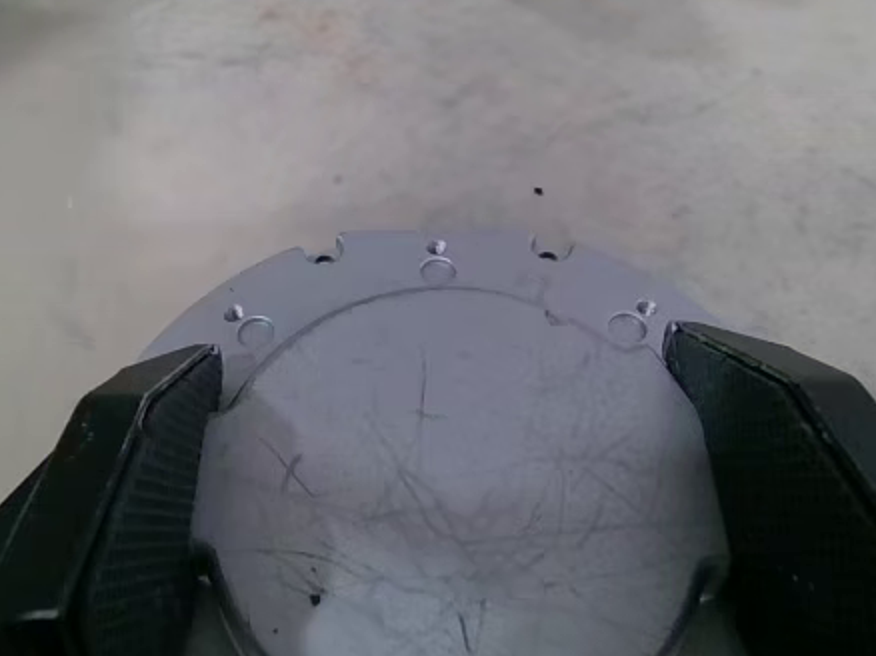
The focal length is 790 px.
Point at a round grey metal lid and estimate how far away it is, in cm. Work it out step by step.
Position in the image: (457, 521)
Edge pixels: (195, 520), (706, 470)
Span in pixels = √((706 − 195)² + (520 − 470)²) = 513 px
Actual span ≈ 5.9 cm
Distance = focal length × actual span / span in pixels = 790 × 5.9 / 513 = 9.1 cm
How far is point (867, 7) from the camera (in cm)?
18.7
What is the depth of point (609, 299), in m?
0.11
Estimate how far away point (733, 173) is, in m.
0.16
